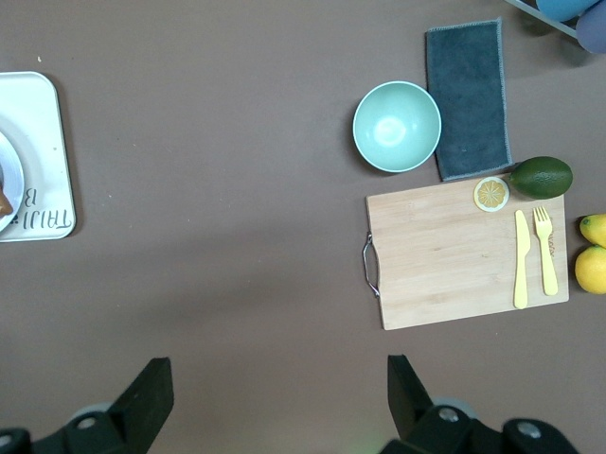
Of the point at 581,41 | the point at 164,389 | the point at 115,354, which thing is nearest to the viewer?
the point at 164,389

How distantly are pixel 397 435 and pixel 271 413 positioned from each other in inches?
9.28

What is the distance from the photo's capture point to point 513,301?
632mm

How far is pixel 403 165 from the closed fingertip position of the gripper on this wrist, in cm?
46.7

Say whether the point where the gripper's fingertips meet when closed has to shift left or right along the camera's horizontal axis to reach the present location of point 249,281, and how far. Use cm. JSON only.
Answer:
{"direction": "left", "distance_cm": 8.4}

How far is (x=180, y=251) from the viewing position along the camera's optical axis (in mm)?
618

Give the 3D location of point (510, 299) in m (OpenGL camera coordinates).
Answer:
(0.358, -0.124, -0.633)

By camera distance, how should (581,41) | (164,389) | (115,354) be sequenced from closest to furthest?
(164,389), (581,41), (115,354)

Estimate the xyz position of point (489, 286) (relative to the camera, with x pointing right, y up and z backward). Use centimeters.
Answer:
(31.7, -10.0, -62.8)

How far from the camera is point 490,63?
582 millimetres

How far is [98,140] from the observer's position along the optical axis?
0.592 m

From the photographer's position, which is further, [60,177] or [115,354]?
[115,354]

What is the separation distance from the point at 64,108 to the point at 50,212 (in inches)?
6.75

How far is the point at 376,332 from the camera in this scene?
0.643 meters

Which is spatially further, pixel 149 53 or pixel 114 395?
pixel 114 395

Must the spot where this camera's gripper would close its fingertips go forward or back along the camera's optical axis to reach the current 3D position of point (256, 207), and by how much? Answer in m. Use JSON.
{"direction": "forward", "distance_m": 0.448}

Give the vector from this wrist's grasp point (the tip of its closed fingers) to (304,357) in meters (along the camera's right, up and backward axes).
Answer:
(0.010, -0.170, -0.483)

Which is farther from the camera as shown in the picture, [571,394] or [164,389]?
[571,394]

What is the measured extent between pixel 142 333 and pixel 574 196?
78.1 cm

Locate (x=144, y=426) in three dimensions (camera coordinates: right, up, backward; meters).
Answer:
(-0.054, -0.067, -0.122)

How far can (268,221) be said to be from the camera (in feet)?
2.018

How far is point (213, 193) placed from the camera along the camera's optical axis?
0.607 metres

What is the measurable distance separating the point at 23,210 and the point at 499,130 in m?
0.798

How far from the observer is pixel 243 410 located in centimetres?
65.8

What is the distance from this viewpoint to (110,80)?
57.9cm

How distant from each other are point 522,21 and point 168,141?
600 mm

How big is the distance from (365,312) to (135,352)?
0.410 metres
